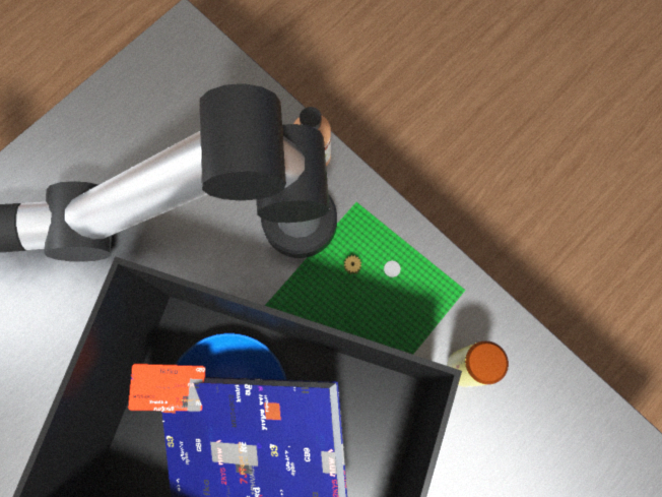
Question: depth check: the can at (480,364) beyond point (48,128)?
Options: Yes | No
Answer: No

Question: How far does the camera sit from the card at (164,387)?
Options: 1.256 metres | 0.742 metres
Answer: 0.742 metres

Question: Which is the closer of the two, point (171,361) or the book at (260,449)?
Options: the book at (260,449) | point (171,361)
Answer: the book at (260,449)

